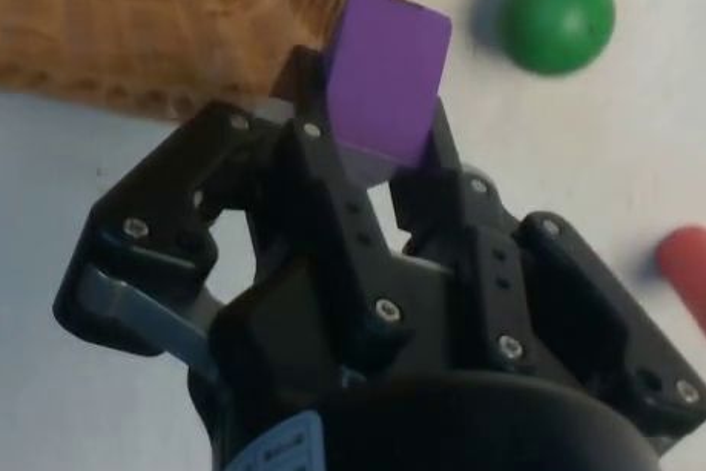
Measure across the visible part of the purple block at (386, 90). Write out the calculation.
Real size ≈ 2.5 cm
Edges: (329, 77), (434, 101)
Size in pixels = √((434 − 329)² + (101 − 77)²) = 108 px
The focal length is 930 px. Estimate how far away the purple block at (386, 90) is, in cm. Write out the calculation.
Depth = focal length × real size / size in pixels = 930 × 2.5 / 108 = 21.5 cm
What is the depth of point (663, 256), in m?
0.43
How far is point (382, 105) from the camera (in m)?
0.22
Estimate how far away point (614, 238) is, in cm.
43.6
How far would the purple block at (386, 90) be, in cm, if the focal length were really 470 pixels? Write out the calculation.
Depth = focal length × real size / size in pixels = 470 × 2.5 / 108 = 10.9 cm
